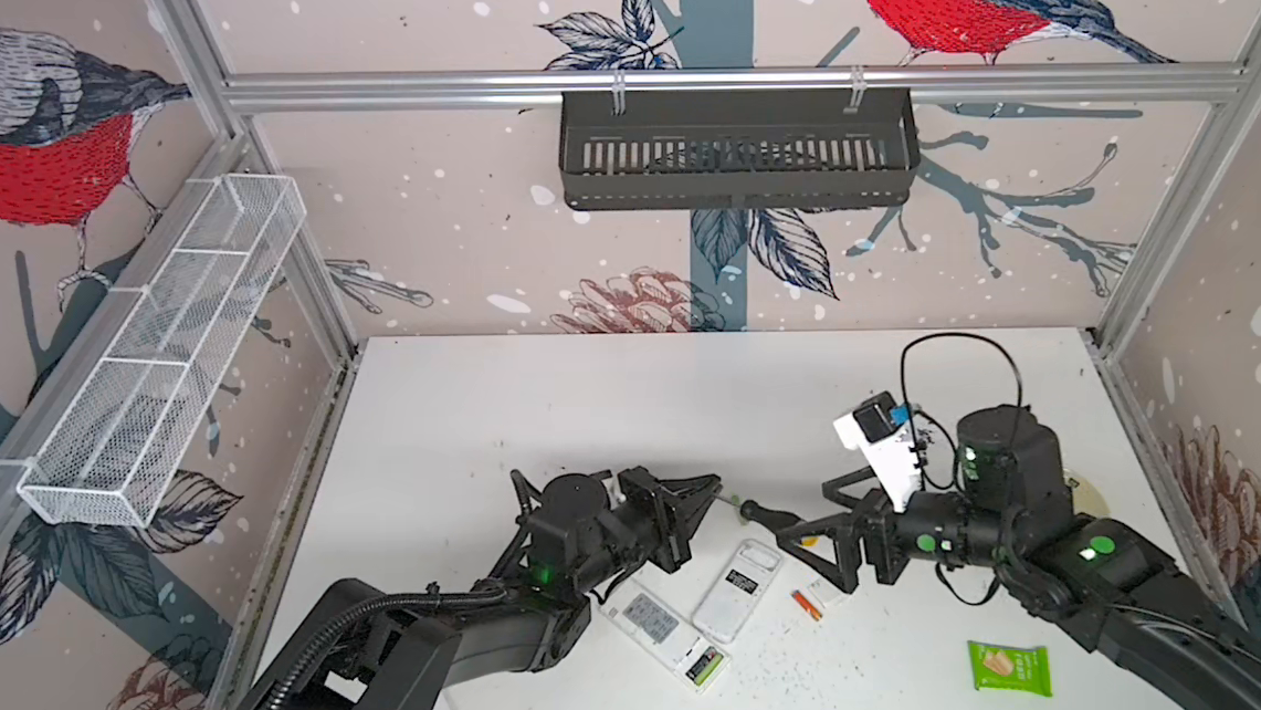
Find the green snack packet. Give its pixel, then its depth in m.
(995, 668), 0.890 m
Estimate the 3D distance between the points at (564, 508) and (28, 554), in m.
0.463
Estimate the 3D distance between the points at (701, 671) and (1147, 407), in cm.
78.1
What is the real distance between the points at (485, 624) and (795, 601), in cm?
46.3
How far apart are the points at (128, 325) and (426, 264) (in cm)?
45.6
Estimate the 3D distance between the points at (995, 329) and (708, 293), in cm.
45.4
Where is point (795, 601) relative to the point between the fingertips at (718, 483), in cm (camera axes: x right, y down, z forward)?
9.4, 14.7, 9.0
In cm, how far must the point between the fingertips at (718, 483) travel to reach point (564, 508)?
21.3
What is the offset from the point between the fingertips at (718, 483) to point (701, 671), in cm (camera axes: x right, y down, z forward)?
-1.8, 21.1, 3.0
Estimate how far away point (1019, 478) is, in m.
0.567
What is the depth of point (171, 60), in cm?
88.6
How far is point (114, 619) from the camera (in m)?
0.790
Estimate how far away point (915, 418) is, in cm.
64.2
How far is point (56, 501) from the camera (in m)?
0.676
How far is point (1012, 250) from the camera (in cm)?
115.8
